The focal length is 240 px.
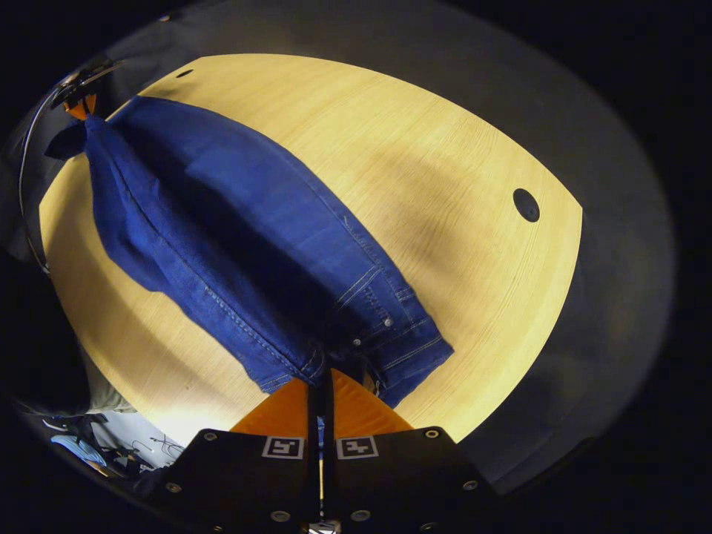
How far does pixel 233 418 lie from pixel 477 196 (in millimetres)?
415

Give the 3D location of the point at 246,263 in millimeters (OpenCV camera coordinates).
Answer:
(-103, -4, 208)

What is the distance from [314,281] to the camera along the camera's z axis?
215 mm

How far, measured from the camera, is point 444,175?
262 mm

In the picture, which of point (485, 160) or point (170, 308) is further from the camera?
point (485, 160)

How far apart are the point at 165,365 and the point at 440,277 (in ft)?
1.078

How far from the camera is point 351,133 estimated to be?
256 mm

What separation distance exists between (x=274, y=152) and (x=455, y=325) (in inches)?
11.45

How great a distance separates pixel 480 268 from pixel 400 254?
0.101 meters

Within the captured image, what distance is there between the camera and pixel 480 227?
0.838ft

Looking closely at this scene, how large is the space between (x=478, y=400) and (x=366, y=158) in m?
0.351

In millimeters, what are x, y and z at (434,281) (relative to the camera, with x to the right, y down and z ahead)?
(82, 16, 235)

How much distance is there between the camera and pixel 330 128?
10.03 inches

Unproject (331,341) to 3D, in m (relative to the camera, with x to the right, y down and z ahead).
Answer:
(-0.021, 0.077, 0.205)

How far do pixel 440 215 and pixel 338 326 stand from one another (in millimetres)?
173

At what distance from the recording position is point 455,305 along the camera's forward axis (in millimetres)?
233

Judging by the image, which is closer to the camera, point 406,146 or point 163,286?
point 163,286

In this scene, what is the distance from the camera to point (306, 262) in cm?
21.6

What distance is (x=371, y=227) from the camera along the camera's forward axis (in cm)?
23.6

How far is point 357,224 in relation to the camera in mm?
230
